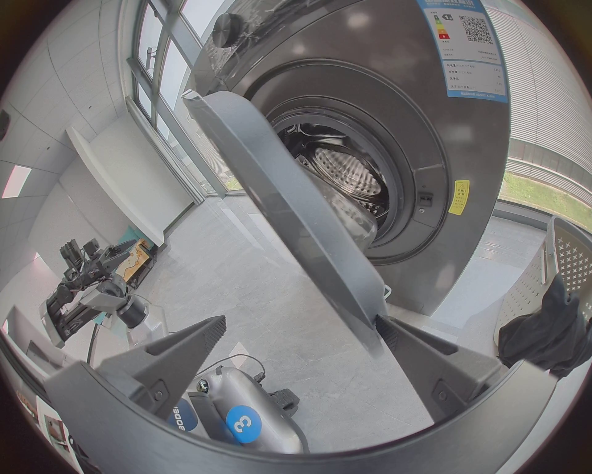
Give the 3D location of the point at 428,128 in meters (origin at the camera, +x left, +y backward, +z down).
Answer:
(-0.142, -0.120, -0.116)

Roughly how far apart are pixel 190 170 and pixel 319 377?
12.551ft

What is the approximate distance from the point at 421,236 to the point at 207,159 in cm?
272.3

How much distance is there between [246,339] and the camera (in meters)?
0.649

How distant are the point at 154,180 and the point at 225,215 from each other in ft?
7.838

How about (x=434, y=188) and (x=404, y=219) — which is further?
(x=404, y=219)

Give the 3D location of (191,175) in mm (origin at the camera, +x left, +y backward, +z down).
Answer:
(2232, -2902, -1308)

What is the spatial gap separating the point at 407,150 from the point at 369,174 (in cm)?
40.1

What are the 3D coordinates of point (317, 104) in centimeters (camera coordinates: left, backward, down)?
(-2.8, -17.6, -17.8)

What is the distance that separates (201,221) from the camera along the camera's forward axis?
2241 mm

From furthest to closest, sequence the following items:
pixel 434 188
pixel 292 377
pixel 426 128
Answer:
1. pixel 292 377
2. pixel 434 188
3. pixel 426 128

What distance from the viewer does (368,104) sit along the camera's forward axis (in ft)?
0.464

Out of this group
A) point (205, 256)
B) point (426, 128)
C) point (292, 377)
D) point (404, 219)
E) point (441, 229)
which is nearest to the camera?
point (426, 128)

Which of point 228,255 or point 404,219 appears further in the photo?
point 228,255

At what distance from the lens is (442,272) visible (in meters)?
0.249

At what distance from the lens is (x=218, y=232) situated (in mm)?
1627

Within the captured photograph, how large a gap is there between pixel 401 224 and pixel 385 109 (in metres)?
0.184

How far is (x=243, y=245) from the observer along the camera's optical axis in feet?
3.974

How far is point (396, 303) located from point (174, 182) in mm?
4129

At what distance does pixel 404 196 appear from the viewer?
0.685 feet

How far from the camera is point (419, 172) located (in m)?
0.167

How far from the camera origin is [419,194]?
18.9 centimetres

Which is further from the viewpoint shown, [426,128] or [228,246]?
[228,246]
